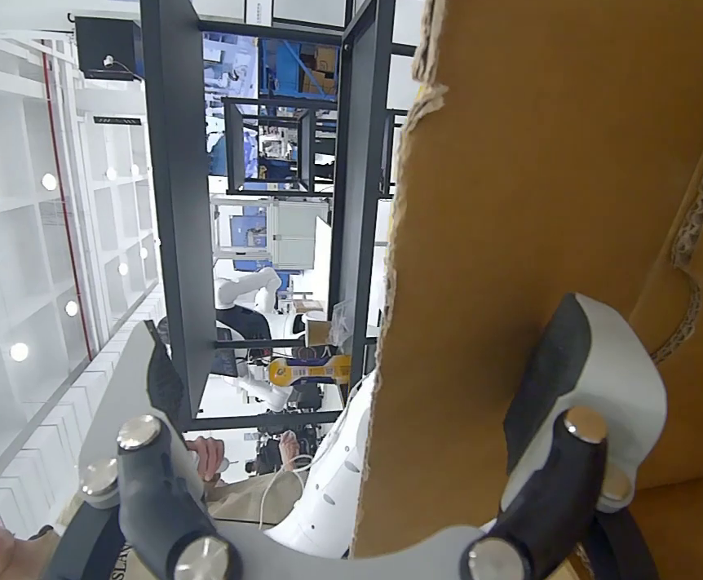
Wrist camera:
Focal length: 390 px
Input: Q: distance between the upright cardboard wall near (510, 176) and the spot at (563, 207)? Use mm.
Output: 21
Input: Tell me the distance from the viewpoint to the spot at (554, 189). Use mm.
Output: 105
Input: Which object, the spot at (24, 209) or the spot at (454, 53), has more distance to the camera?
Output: spot at (24, 209)
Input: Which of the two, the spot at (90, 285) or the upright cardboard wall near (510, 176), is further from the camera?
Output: spot at (90, 285)
